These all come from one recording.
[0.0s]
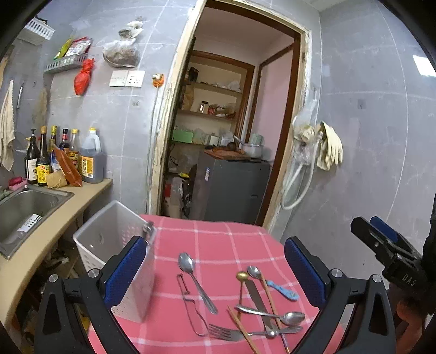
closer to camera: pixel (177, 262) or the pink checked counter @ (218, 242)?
pixel (177, 262)

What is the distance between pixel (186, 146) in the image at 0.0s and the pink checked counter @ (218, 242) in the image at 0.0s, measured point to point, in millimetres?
1756

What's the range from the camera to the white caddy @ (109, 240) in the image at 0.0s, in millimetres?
216

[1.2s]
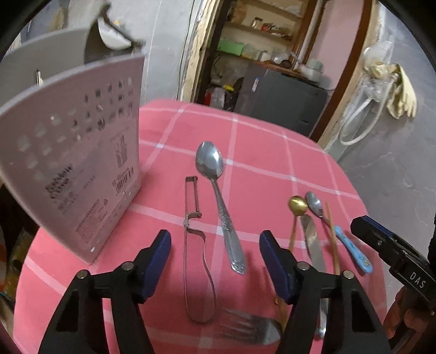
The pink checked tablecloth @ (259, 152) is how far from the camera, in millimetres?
262

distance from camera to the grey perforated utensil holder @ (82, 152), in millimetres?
68

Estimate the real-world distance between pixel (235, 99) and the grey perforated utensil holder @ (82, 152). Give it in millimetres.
1640

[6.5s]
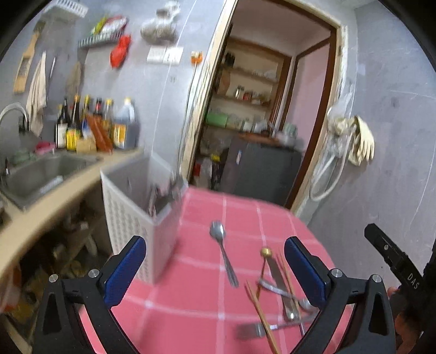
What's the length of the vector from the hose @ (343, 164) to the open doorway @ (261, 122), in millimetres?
1358

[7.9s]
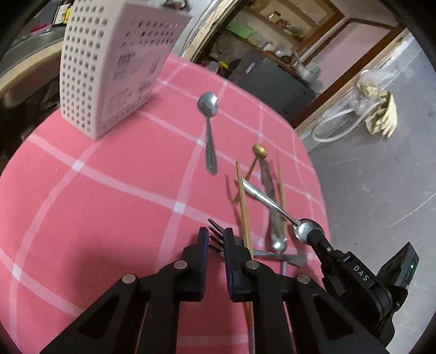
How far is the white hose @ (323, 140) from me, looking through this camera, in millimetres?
721

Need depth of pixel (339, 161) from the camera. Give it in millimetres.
661

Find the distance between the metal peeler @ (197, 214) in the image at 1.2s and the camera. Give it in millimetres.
171

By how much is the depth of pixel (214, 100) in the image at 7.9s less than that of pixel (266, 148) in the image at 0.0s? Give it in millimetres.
1233

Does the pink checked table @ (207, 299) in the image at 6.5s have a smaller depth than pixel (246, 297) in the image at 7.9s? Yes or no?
no

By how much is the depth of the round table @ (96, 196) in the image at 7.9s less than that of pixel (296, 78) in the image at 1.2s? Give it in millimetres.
698

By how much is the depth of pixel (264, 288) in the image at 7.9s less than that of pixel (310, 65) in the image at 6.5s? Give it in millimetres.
1059

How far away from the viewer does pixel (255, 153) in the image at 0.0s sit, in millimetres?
1390

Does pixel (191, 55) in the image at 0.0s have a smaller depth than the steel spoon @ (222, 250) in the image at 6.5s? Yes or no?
no

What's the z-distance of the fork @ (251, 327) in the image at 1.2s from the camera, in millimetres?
100

